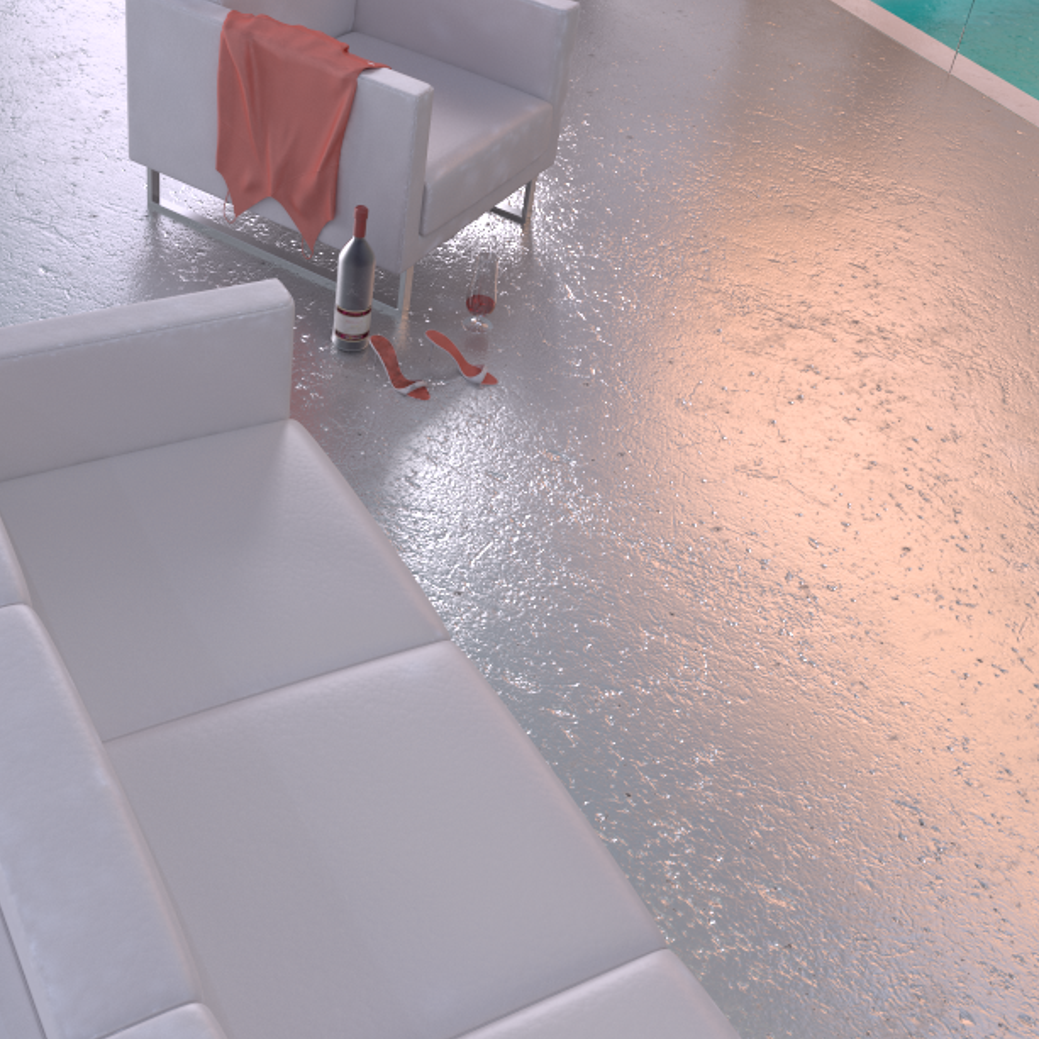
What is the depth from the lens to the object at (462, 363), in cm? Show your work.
Opposite edges: (427, 331), (493, 385)
Actual size parallel to the image plane ≈ 24.0 cm
Size in pixels = sqrt((493 - 427)^2 + (385 - 331)^2) = 85 px
Focal length ≈ 1500 px
Distance = focal length * actual size / size in pixels = 1500 * 24.0 / 85 = 423.5 cm
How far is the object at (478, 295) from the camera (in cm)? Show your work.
Opposite edges: (487, 249), (476, 331)
Actual size parallel to the image plane ≈ 23.8 cm
Size in pixels = sqrt((487 - 476)^2 + (331 - 249)^2) = 83 px
Distance = focal length * actual size / size in pixels = 1500 * 23.8 / 83 = 430.1 cm
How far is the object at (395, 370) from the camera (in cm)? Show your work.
Opposite edges: (371, 335), (426, 400)
Actual size parallel to the image plane ≈ 23.4 cm
Size in pixels = sqrt((426 - 371)^2 + (400 - 335)^2) = 85 px
Distance = focal length * actual size / size in pixels = 1500 * 23.4 / 85 = 412.9 cm
